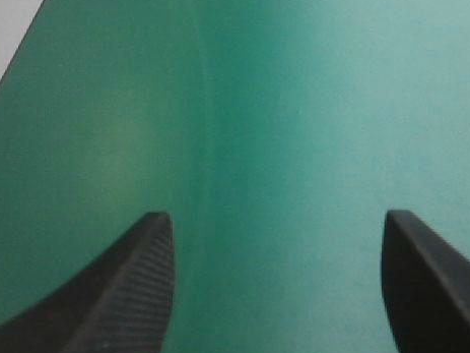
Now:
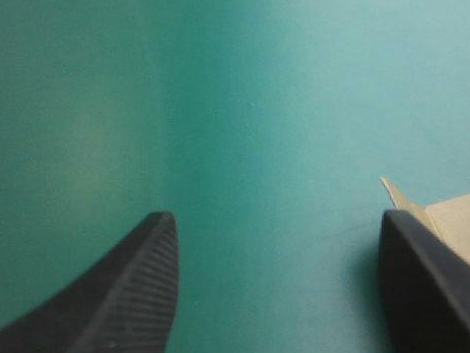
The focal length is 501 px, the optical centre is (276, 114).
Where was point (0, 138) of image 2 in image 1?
[54, 127]
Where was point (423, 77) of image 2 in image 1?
out of view
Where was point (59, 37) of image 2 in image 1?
[115, 34]
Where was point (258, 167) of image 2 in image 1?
[298, 174]
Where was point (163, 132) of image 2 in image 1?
[208, 133]
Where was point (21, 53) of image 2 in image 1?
[80, 48]
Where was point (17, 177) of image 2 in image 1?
[68, 165]
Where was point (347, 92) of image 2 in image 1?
[392, 106]
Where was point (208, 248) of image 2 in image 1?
[244, 250]
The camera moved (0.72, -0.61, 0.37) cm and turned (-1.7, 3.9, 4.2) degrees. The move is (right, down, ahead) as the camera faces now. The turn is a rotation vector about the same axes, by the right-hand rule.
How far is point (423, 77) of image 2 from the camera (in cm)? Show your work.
Match in image 1: out of view, so can't triangulate
Depth by eye ≈ 42.9 cm
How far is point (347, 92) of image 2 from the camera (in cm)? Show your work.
Match in image 1: (392, 106)
Lens distortion: small
Corrected for the turn = (392, 106) rotated by (1.7, -3.9, -4.2) degrees = (355, 84)
Parallax in x = 355 − 347 = 8 px, too small to triangulate
Depth by eye ≈ 41.9 cm
